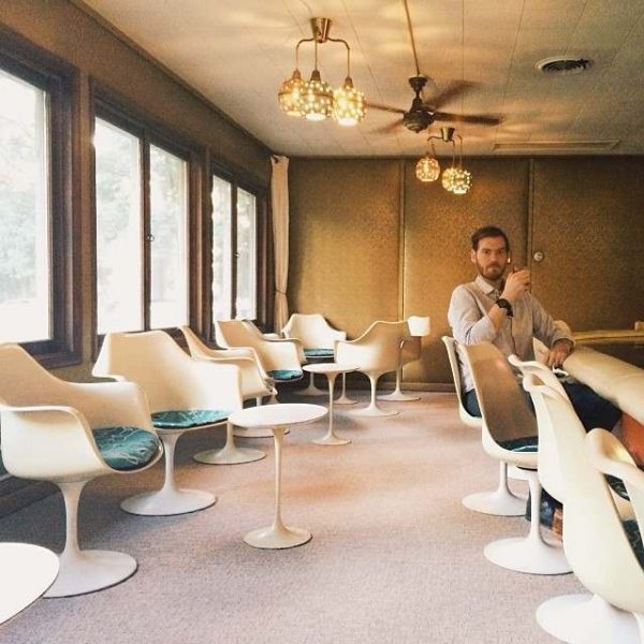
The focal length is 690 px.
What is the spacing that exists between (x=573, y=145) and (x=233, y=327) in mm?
4285

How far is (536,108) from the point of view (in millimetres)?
6156

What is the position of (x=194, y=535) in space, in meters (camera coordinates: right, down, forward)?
(-0.60, 1.01, 3.29)

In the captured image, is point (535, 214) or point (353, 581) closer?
point (353, 581)

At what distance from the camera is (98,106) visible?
4.44 m

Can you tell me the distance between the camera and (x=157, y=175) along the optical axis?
557 centimetres

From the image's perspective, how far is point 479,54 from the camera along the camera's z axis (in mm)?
4754

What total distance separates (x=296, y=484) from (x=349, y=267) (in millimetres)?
4705

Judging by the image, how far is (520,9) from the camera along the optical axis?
13.1ft

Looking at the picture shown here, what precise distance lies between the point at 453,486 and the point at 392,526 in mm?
841

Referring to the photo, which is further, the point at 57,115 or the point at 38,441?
the point at 57,115

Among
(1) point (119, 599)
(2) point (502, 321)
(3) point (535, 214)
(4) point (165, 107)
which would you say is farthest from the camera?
(3) point (535, 214)

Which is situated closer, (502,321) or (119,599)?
(119,599)

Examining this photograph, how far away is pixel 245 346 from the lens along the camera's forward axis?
6164 millimetres

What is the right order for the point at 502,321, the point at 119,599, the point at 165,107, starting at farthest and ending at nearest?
the point at 165,107 > the point at 502,321 > the point at 119,599

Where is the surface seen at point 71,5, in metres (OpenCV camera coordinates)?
(-1.45, -1.83, 4.02)

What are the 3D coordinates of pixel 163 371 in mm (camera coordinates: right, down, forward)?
(-942, 297, 4125)

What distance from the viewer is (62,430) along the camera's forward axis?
8.73 ft

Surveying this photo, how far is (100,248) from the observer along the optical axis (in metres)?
4.68

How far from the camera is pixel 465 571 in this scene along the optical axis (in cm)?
287

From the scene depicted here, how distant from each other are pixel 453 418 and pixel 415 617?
4.18 metres

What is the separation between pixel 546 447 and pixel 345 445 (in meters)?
3.04

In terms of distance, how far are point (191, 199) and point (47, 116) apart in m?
2.09
